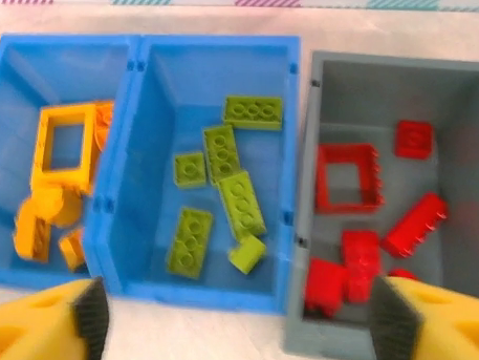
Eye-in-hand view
To push the lime green bricks at (237, 199) away from the red bricks at (363, 252), should I put my hand on the right or left side of the lime green bricks at (237, 199), as seen from the camera?
A: left
B: right
Answer: B
Suppose the red bricks at (363, 252) gets bumped leftward in the photo. Does that move it toward the centre?
A: yes
B: no
Answer: A
